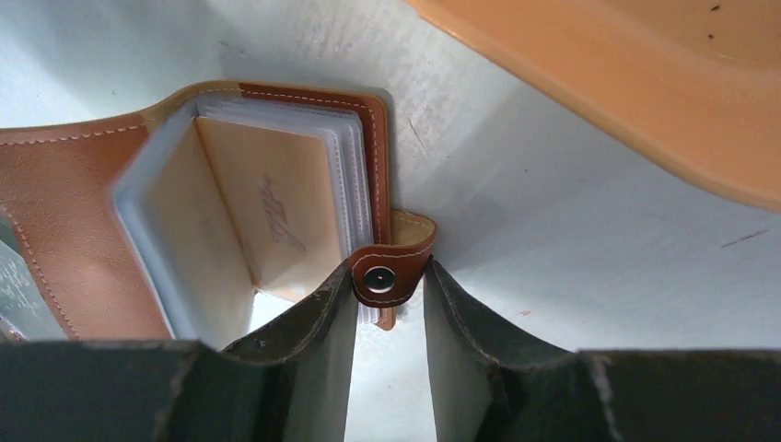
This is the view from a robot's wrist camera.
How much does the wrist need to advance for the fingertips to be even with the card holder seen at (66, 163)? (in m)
around 0.011 m
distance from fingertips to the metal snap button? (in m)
around 0.015 m
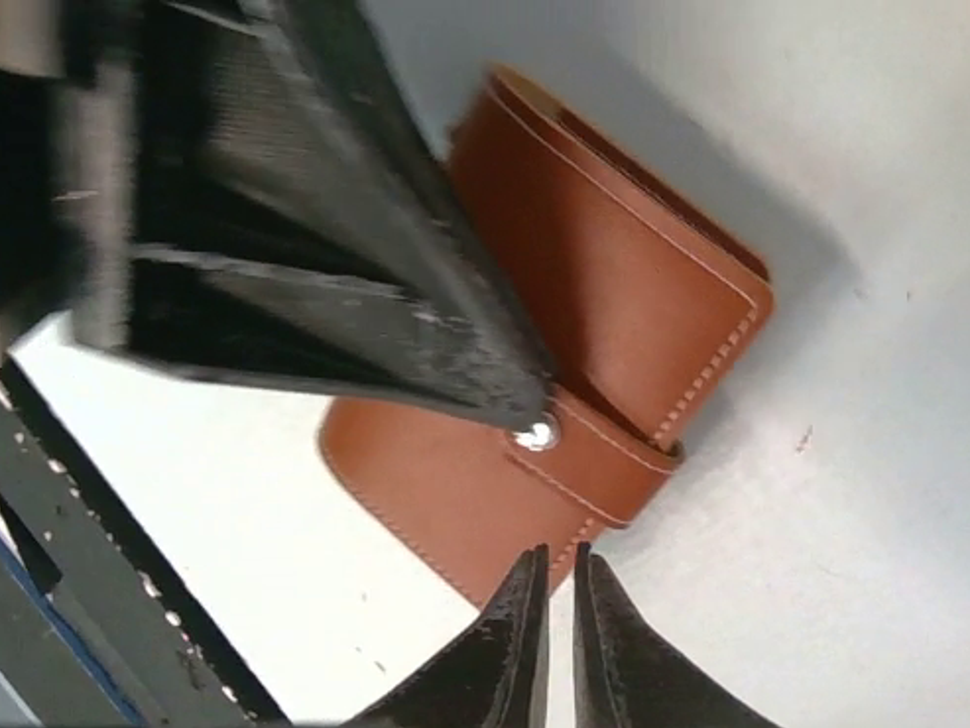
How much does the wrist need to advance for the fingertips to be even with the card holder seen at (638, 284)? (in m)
around 0.052 m
